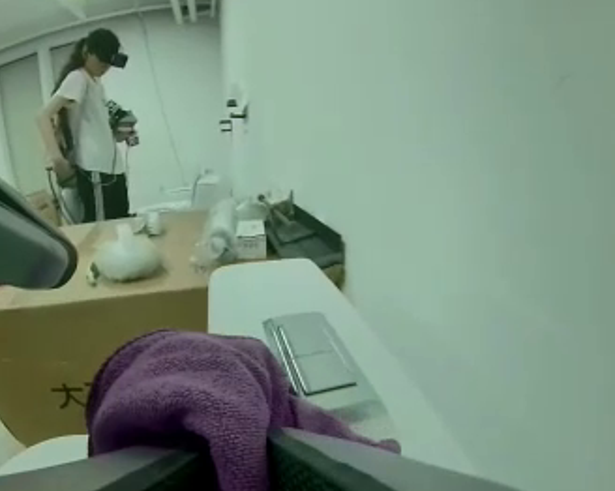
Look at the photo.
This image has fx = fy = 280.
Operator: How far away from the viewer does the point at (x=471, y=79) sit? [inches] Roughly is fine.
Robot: 9
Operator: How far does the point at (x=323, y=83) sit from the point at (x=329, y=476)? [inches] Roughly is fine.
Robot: 24
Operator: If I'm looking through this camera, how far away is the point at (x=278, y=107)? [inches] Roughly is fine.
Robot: 35
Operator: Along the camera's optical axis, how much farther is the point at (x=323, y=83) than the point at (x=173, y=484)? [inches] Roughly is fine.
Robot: 19
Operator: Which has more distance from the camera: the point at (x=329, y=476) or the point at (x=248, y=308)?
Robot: point at (x=248, y=308)
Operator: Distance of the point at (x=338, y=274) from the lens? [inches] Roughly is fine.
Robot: 20
